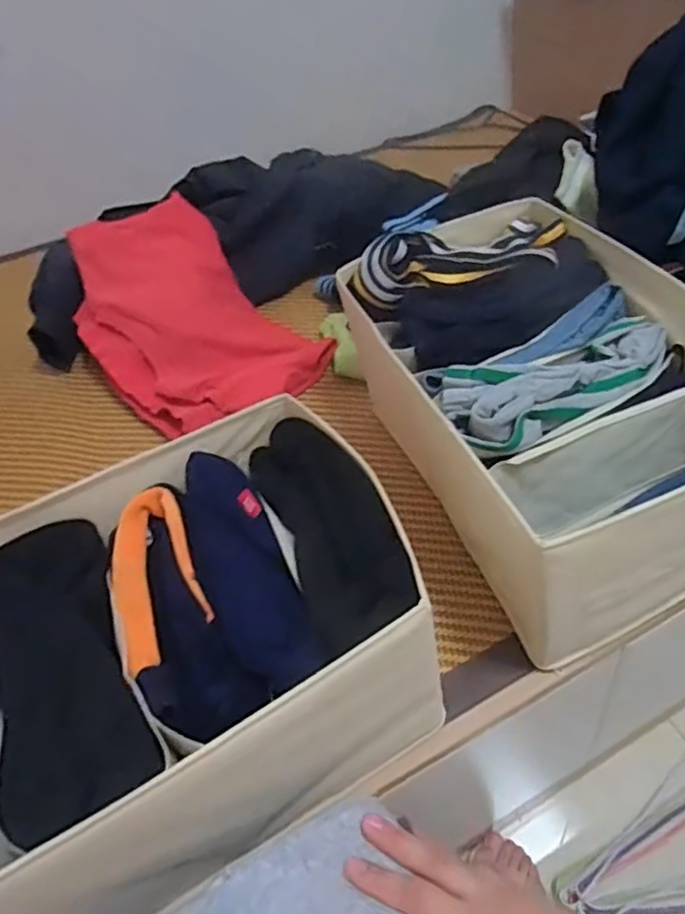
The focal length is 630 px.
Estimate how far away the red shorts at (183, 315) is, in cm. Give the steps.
Edge pixels: (81, 225), (261, 402)
Real size ≈ 33.2 cm
Size in pixels = √((261 - 81)² + (402 - 225)²) = 252 px
Distance = focal length × real size / size in pixels = 630 × 33.2 / 252 = 83.0 cm
